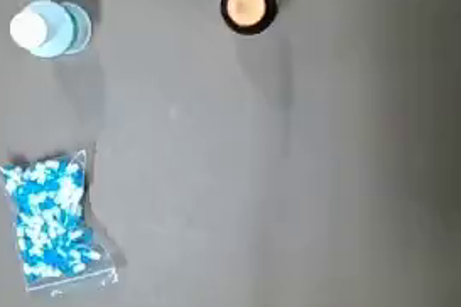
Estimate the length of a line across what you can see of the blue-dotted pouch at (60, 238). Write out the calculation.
Physical size ≈ 12.5 cm
Edges: (42, 161), (71, 282)
Apparent size = √((71 - 42)² + (282 - 161)²) = 124 px
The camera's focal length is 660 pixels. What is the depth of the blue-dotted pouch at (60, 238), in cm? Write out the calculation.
Distance from the camera = focal length × physical size / apparent size = 660 × 12.5 / 124 = 66.5 cm
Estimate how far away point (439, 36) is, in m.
0.587
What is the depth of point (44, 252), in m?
0.632
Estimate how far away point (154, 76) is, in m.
0.604
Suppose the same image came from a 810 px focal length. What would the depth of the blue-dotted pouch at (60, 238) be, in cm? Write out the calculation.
Distance from the camera = focal length × physical size / apparent size = 810 × 12.5 / 124 = 81.7 cm
